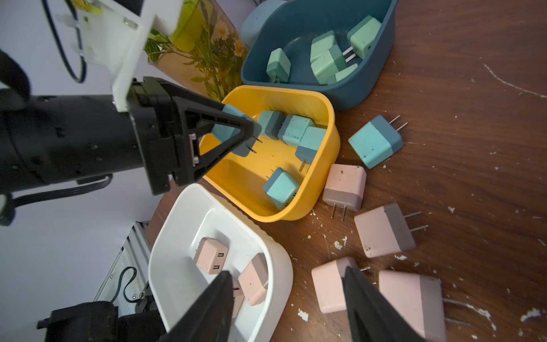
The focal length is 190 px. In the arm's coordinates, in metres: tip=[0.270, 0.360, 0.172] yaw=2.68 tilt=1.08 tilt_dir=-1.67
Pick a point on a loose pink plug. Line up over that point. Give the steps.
Loose pink plug: at (327, 284)
Going straight down, the gripper lands at: (361, 285)
Offset right in the picture ≈ -0.028 m
Offset up in the picture ≈ 0.000 m
Picture right, in the arm's axes = (cos(yaw), sin(yaw)) = (cos(2.68), sin(2.68)) = (-0.895, 0.445)
Picture up, in the arm's axes = (-sin(yaw), cos(yaw)) = (-0.445, -0.895)
Move = offset right × picture right + offset up × picture up = -0.028 × (-0.895, 0.445) + 0.000 × (-0.445, -0.895) = (0.025, -0.012) m
Target = tip + move = (0.270, 0.360) + (0.025, -0.012) = (0.295, 0.348) m
Distance to move = √(0.025² + (-0.012)²) = 0.028 m
Already lined up (within 0.02 m)? 0.028 ≥ 0.02, so no
